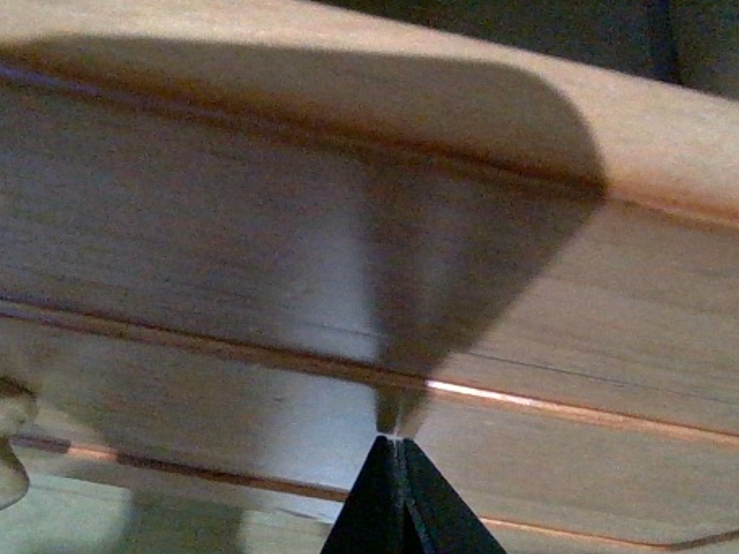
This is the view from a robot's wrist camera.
1. In the actual world, the point at <542, 256> is how far from the point at <655, 468>?
about 6.2 centimeters
2. From this vantage point, how far off is the point at <686, 376>?
about 7.6 centimeters
3. From where this photo was taken, how far away is the point at <655, 468>?
about 10.4 centimeters
4. What's the additional depth of the point at <464, 430> compared with the point at <10, 271>?
about 2.8 centimeters
5. Where along the depth axis is the point at <542, 256>, counting from the camera?
about 6.1 centimeters
6. Checking: how far is the point at <83, 277> from the point at <10, 271>?
about 0.9 centimeters
7. Now find how far the point at <686, 376> is from the point at <464, 430>.
about 3.3 centimeters
